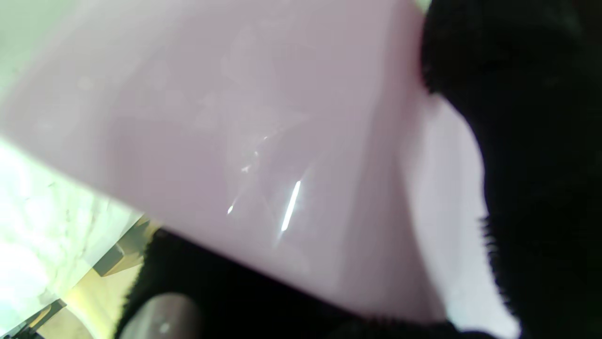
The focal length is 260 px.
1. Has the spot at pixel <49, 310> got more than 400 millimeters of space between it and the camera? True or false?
true
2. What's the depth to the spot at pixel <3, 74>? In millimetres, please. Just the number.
124
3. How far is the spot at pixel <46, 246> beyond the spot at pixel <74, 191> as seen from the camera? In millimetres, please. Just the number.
56
